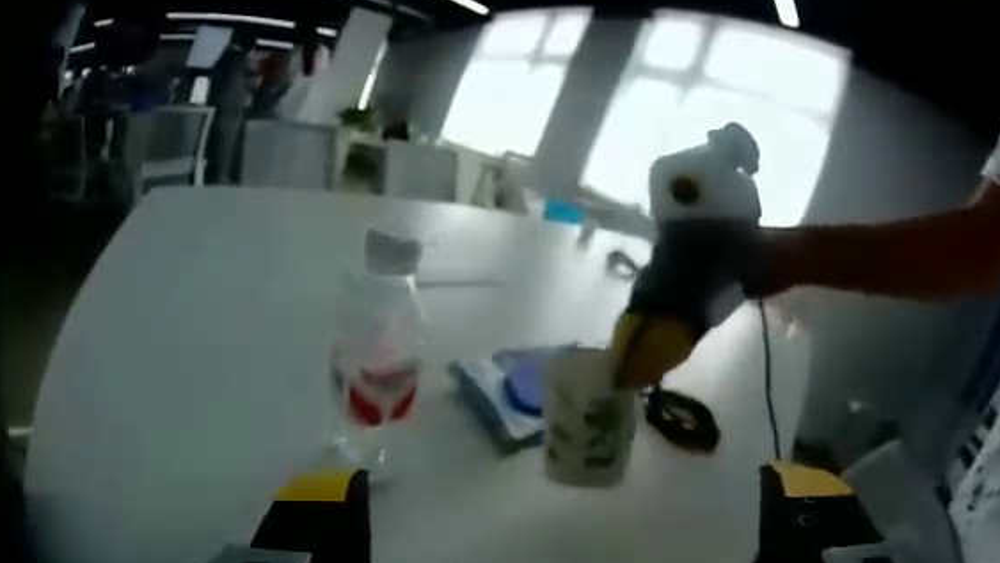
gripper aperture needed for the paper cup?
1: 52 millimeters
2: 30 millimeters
1
